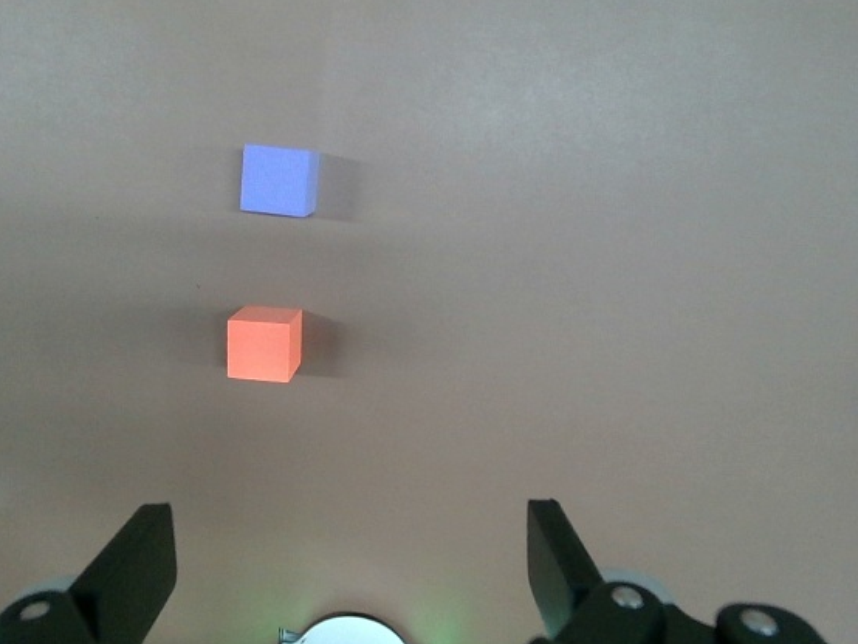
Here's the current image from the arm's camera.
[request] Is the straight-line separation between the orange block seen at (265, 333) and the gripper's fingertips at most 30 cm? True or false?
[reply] false
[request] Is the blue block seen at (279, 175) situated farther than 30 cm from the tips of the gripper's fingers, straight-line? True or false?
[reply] true
